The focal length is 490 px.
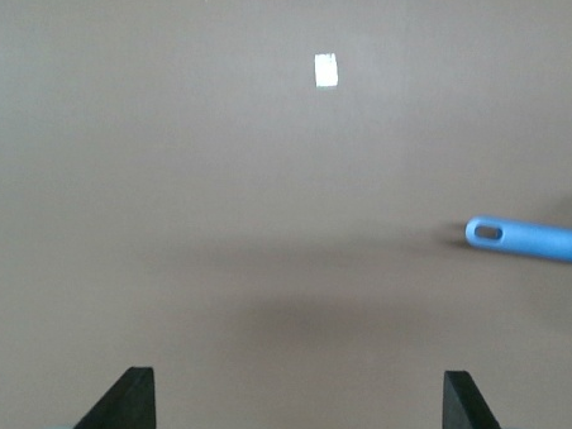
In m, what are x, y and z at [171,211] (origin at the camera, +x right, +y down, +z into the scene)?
(-0.133, -0.004, 0.592)

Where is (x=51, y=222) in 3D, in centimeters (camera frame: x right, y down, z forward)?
(-27.8, 0.8, 61.1)

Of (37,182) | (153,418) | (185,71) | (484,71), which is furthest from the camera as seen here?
(37,182)

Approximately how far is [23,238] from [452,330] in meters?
0.53

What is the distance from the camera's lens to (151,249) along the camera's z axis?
603mm

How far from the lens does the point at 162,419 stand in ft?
2.09

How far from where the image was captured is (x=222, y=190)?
1.907 ft

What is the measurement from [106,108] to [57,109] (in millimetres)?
58

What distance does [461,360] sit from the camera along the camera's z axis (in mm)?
583

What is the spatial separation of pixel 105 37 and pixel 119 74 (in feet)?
0.14

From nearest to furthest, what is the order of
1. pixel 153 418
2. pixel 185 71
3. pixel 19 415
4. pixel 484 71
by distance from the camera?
1. pixel 153 418
2. pixel 484 71
3. pixel 185 71
4. pixel 19 415

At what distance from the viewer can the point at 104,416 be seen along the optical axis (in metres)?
0.13

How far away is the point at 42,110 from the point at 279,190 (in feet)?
0.95

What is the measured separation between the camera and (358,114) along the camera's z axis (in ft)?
1.80

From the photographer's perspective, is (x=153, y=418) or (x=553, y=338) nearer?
(x=153, y=418)

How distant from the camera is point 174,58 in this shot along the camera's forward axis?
0.56m

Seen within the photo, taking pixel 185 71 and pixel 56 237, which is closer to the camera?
pixel 185 71

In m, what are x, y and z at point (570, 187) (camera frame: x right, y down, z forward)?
(0.328, -0.030, 0.536)

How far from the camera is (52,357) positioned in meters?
0.64

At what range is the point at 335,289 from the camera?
23.06 inches

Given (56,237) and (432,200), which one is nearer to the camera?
(432,200)

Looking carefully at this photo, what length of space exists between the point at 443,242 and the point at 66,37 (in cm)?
49.4

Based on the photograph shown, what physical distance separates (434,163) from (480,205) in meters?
0.07
